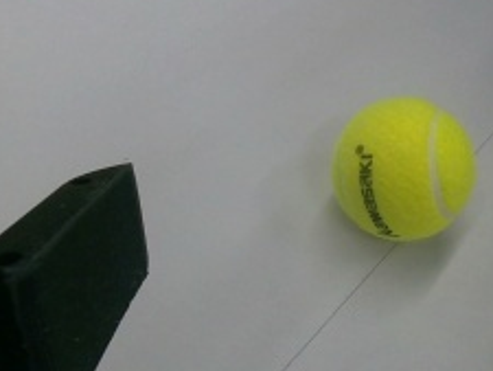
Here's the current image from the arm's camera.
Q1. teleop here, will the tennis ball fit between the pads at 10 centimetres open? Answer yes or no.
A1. yes

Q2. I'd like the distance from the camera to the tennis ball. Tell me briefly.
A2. The camera is separated from the tennis ball by 19.6 centimetres.

